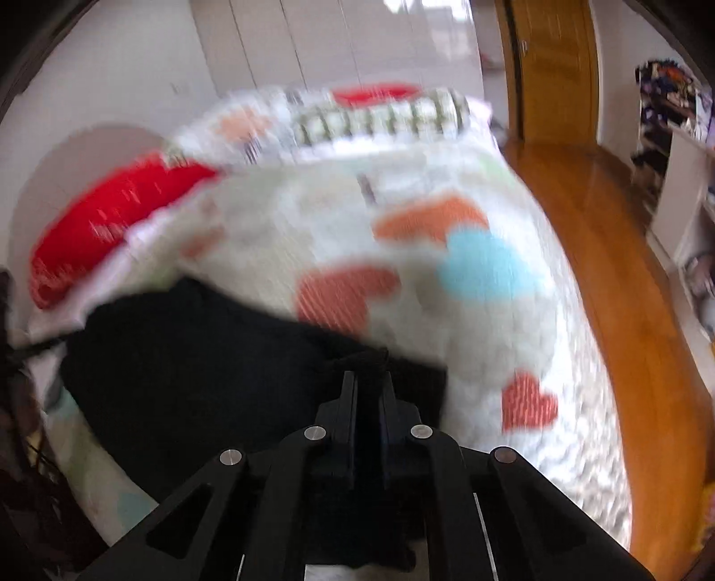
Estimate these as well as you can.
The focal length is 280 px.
What's the front-to-back distance from point (252, 487) to point (341, 333), relative to the camera, in cm?
12.6 centimetres
distance camera the pants at (201, 367)
In cm, please.
19.4 centimetres
Please tell me the depth of point (298, 157) as seen from the camera. In cm, please.
56.3 centimetres
Can you tell how far point (306, 344) is from the camera, in cm?
18.9 centimetres
